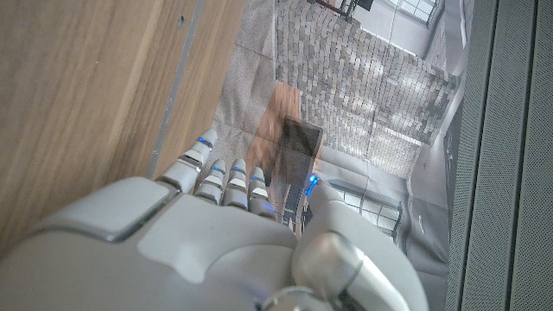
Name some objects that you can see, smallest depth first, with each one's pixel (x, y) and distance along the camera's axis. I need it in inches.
1. printed brick backdrop: [371, 98], 24.8 in
2. gray perforated panel: [485, 10], 50.6 in

